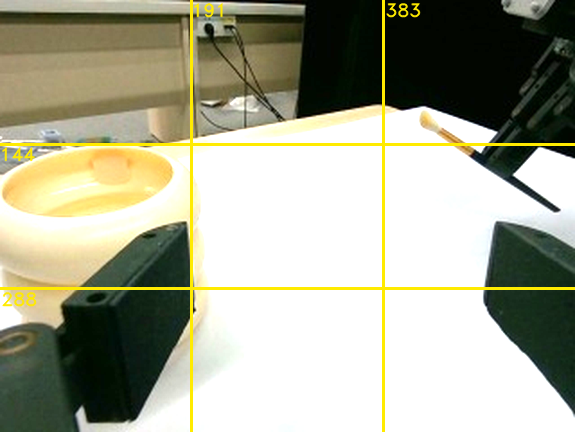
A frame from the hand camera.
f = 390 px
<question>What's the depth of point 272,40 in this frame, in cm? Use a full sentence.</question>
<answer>The scene depth at point 272,40 is 170.0 centimeters.</answer>
